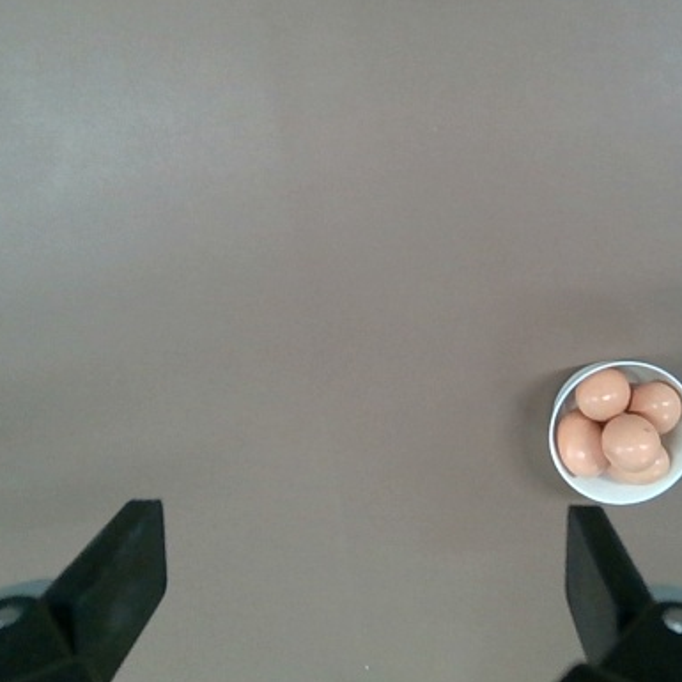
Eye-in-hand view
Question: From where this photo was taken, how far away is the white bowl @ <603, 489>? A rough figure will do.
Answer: 21 inches

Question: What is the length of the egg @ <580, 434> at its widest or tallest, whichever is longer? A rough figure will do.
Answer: 2 inches

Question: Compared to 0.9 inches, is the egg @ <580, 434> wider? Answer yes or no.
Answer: Yes

